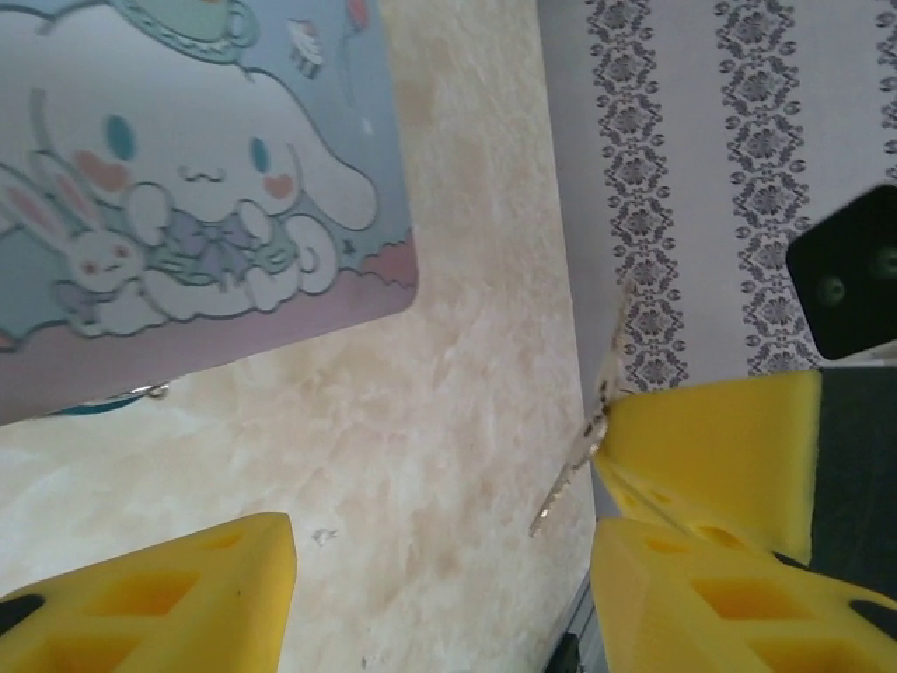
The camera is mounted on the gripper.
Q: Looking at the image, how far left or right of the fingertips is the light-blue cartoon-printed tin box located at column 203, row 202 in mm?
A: left by 51
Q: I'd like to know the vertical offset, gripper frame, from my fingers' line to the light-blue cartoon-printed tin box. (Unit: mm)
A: up by 47
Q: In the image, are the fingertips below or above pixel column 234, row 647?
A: above
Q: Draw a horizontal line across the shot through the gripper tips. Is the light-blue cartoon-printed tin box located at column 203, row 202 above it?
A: yes
